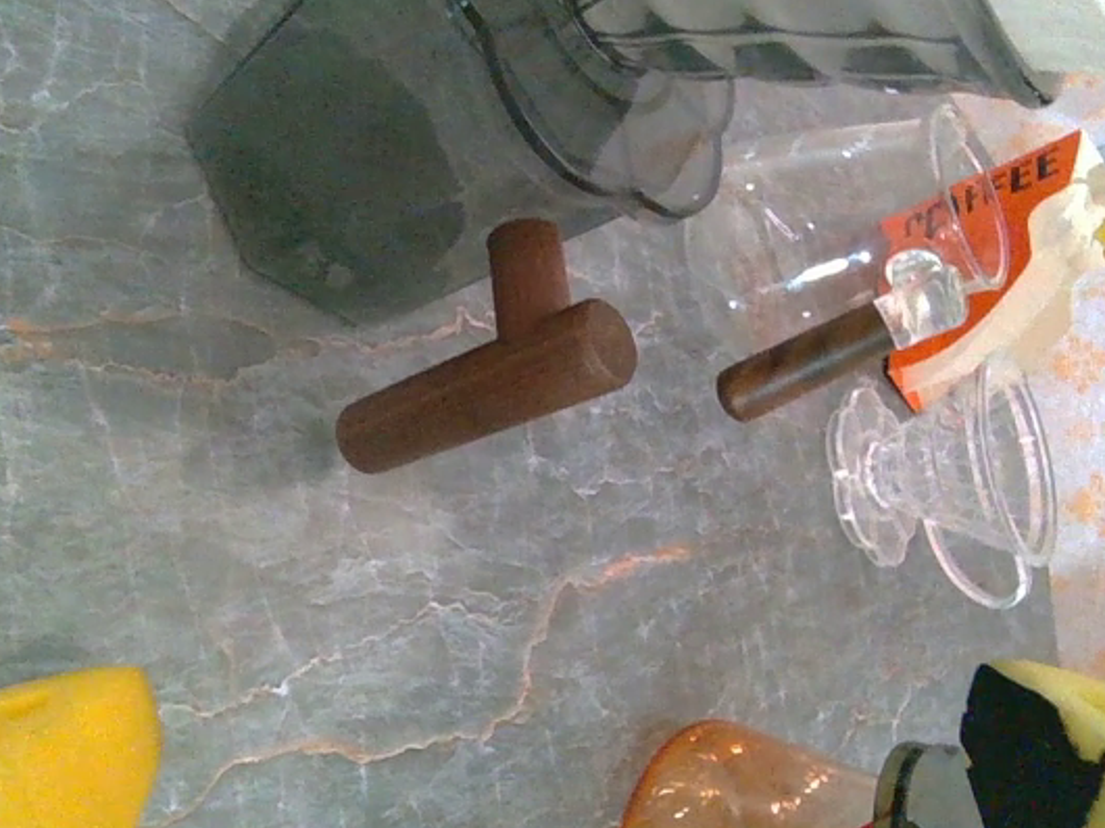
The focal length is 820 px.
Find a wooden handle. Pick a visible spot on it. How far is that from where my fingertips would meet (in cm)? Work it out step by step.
Where the fingertips would meet: at (556, 706), depth ~ 9.4 cm
Wooden handle: at (832, 349), depth ~ 29.4 cm
Ahead = object depth - fingertip depth = 29.4 - 9.4 = 20.0 cm
Right of the fingertips ~ 10.2 cm
Down from the fingertips ~ -5.4 cm
Straight-line distance = sqrt(ahead**2 + right**2 + down**2) = sqrt(20.0**2 + 10.2**2 + (-5.4)**2) = 23.1 cm
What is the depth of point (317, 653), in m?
0.206
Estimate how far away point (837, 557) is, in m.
0.418
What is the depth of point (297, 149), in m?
0.185
